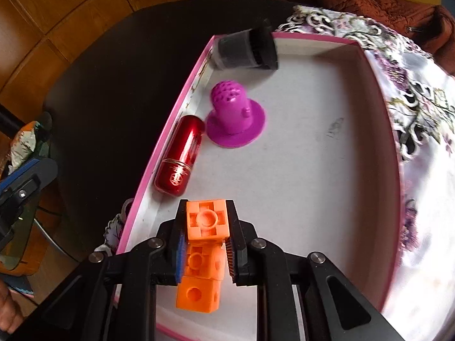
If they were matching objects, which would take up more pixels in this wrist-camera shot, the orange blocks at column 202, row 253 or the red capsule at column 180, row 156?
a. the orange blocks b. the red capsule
a
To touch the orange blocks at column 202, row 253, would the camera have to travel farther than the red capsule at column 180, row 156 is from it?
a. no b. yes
a
